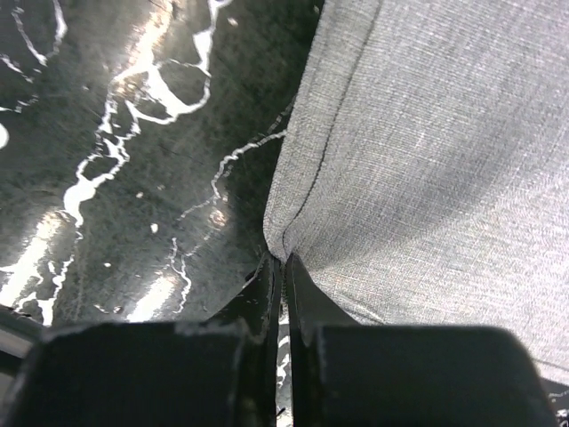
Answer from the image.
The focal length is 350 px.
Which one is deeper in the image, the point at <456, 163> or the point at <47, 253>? point at <47, 253>
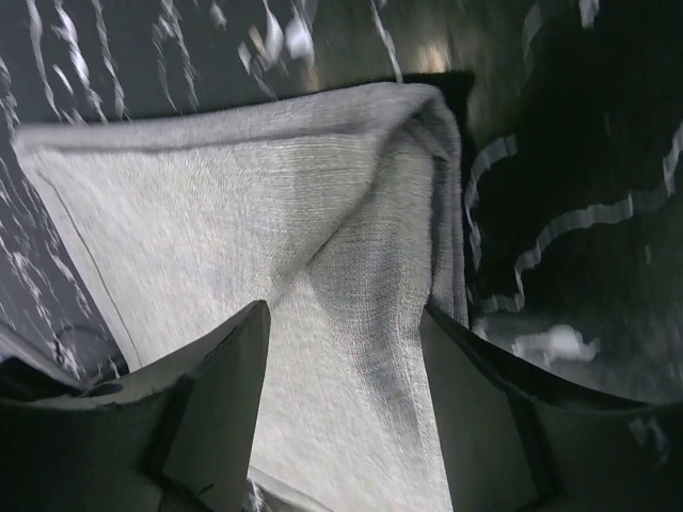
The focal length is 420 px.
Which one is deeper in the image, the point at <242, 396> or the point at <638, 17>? point at <242, 396>
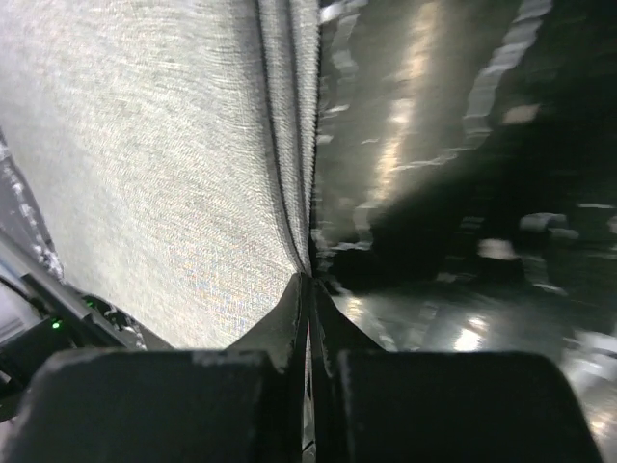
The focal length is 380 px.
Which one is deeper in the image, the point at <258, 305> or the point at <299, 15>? point at <258, 305>
